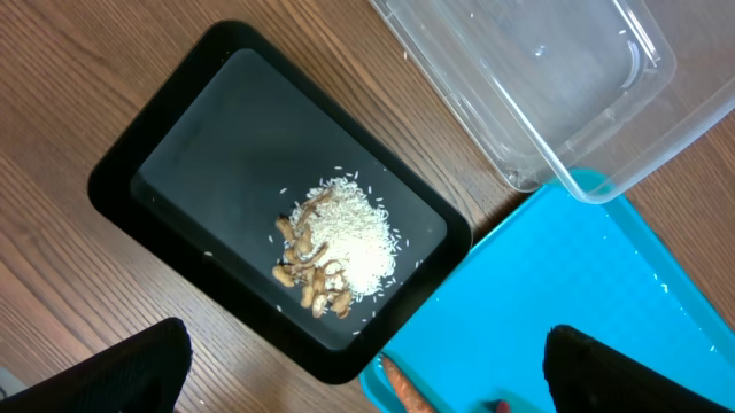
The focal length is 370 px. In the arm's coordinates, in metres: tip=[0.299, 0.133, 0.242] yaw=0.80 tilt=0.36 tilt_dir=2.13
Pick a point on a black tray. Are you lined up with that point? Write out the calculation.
Black tray: pixel (238, 133)
Where the gripper would land: (343, 216)
Offset right in the image ≈ -0.092 m
Offset up in the image ≈ 0.071 m
Image right, in the arm's axes = (cos(yaw), sin(yaw)) = (cos(0.80), sin(0.80)) = (0.697, 0.717)
Image up, in the arm's axes = (-sin(yaw), cos(yaw)) = (-0.717, 0.697)
Move = offset right × image right + offset up × image up = -0.092 × (0.697, 0.717) + 0.071 × (-0.717, 0.697) = (-0.115, -0.016) m
Goal = tip + move = (0.299, 0.133) + (-0.115, -0.016) = (0.184, 0.117) m
Distance to move = √((-0.115)² + (-0.016)²) = 0.116 m
Lined up (within 0.02 m)? 0.116 ≥ 0.02, so no
